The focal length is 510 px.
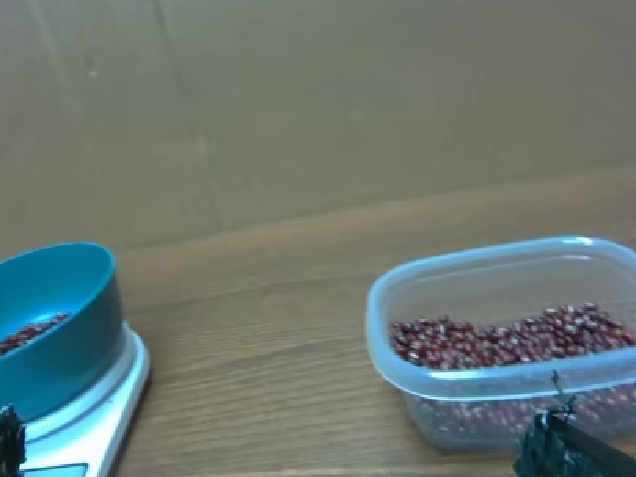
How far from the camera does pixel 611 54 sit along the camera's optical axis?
54.9 centimetres

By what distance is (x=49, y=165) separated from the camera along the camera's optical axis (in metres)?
0.62

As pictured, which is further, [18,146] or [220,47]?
[18,146]

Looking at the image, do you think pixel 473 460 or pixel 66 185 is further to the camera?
pixel 66 185

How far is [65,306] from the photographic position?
0.43 metres

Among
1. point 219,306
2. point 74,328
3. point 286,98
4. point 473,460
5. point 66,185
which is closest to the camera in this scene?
point 473,460

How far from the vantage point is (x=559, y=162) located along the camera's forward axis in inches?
23.58

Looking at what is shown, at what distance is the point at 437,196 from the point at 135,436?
41.7cm

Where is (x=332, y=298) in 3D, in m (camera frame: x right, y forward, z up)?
(0.012, 0.459, -0.054)

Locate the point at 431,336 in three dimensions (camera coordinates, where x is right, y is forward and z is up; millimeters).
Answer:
(73, 336, -64)

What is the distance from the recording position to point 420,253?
19.68 inches

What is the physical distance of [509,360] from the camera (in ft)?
1.04

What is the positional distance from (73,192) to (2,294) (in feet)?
0.82

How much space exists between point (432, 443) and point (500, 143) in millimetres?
396

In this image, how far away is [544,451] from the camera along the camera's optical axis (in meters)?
0.09

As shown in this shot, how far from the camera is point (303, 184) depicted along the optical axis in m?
0.62

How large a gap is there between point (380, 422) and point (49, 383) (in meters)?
0.21

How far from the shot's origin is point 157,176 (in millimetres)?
619

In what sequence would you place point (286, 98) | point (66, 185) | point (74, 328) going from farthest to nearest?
1. point (66, 185)
2. point (286, 98)
3. point (74, 328)

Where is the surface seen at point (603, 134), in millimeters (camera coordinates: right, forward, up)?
(311, 584, 114)

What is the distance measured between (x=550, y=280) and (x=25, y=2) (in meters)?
0.58

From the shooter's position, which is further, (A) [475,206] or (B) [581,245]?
(A) [475,206]

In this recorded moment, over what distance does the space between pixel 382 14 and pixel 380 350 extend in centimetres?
39.5
